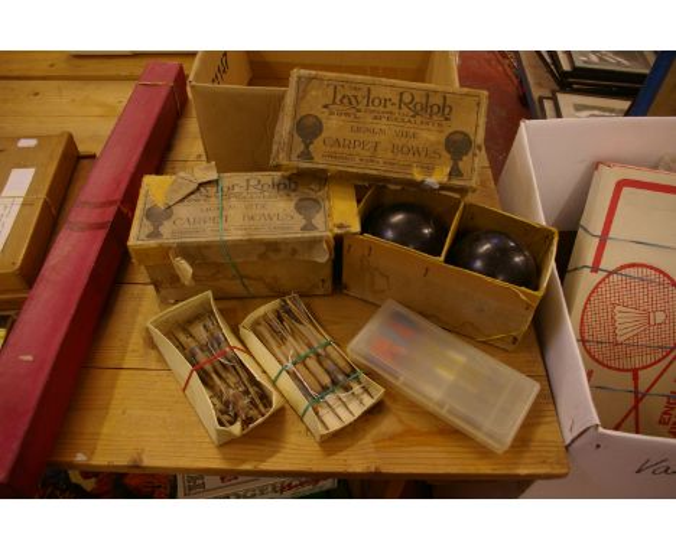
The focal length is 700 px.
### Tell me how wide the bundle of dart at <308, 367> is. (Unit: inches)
2.5 inches

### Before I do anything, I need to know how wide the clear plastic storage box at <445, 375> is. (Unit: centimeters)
6.9 centimeters

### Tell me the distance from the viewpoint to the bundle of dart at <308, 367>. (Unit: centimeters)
62.1 centimeters

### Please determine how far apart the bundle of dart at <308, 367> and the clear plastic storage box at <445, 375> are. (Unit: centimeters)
12.1 centimeters

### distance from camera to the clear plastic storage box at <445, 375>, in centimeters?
61.9 centimeters

